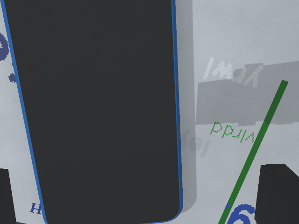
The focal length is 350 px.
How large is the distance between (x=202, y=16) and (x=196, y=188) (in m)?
0.09

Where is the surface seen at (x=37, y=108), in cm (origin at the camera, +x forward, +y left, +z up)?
(15.1, 5.0, 0.2)

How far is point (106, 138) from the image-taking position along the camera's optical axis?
0.519 feet

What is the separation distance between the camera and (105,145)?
0.523 ft

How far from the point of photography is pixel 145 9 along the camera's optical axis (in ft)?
0.46

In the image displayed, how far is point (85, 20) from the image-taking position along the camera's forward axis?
0.461 feet

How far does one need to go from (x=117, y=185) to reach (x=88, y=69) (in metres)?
0.06

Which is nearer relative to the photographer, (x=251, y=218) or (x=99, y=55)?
(x=99, y=55)

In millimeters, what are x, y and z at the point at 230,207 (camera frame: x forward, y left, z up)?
(187, -44, -51)

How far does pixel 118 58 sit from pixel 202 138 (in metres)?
0.06

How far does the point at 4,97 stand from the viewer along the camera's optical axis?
0.16 metres

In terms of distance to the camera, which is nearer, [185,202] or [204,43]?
[204,43]

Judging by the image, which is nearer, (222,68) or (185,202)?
(222,68)

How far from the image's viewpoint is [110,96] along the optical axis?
5.98 inches

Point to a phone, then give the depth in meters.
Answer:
(100, 107), 0.153 meters

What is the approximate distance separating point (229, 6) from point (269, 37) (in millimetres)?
24

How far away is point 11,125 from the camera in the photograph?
16.0 cm

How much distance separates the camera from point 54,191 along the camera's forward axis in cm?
16.5
